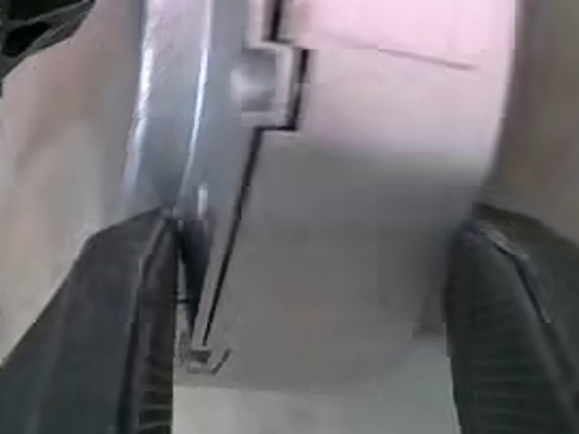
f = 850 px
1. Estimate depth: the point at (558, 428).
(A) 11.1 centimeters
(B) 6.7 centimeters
B
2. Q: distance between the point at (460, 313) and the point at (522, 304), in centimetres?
1.4 centimeters
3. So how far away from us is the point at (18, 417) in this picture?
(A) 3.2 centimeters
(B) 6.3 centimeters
B
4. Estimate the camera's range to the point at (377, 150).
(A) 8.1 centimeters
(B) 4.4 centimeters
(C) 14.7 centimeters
A
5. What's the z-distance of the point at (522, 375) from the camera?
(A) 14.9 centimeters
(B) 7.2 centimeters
B
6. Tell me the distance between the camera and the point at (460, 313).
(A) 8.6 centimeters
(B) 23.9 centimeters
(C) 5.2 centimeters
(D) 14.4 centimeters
A
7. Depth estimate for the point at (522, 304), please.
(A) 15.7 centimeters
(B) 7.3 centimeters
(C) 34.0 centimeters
B
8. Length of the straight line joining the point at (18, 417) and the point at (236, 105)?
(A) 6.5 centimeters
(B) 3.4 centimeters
B
